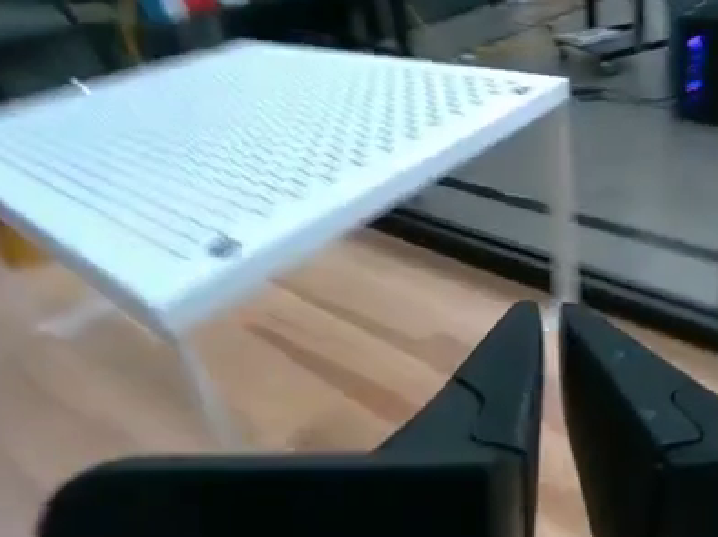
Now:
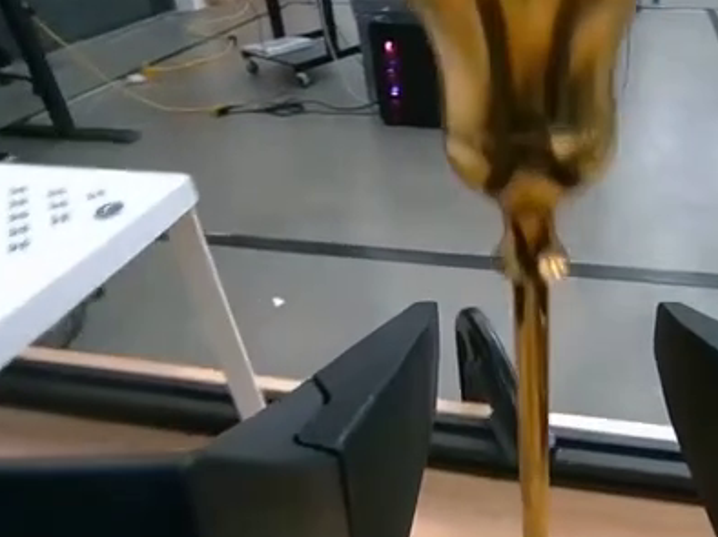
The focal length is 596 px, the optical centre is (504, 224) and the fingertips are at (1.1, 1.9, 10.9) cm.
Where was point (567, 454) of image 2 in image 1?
out of view
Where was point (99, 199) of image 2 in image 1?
[514, 84]
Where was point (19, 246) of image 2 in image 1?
[472, 103]
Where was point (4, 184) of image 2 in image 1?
[453, 74]
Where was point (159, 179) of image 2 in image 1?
[548, 78]
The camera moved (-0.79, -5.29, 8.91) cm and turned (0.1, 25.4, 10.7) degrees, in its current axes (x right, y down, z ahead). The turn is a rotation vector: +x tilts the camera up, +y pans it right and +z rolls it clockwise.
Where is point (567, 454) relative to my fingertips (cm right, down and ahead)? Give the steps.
In image 1: out of view, so can't triangulate
Estimated depth ≈ 27.1 cm
Right of the camera = (x - centre x) * depth / focal length = (567 - 504) * 27.1 / 596 = 2.9 cm
Down from the camera = (y - centre y) * depth / focal length = (454 - 224) * 27.1 / 596 = 10.5 cm
Offset = (right, down, depth) - fingertips = (2.9, 10.5, 27.1) - (1.1, 1.9, 10.9) = (1.8, 8.6, 16.2) cm
Between the fingers? no
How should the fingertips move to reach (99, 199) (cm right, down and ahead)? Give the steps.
In image 1: (514, 84)
Lens distortion: small
With the camera's turn undone = (514, 84) rotated by (-0.1, -25.4, -10.7) degrees = (204, 97)
Parallax in x = 204 - 99 = 105 px
Pixels from centre = 204 - 504 = -300 px
Depth = (focal length * move right - pixels from centre * move ahead) / parallax = (596 * (-0.79) - (-300) * 8.91) / 105 = (-470.84 - (-2673)) / 105 = 2202.16 / 105 = 21.0 cm
Right of the camera ≈ -14.5 cm
Down from the camera ≈ -0.9 cm
Offset = (right, down, depth) - fingertips = (-14.5, -0.9, 21.0) - (1.1, 1.9, 10.9) = (-15.6, -2.8, 10.1) cm
Between the fingers? no
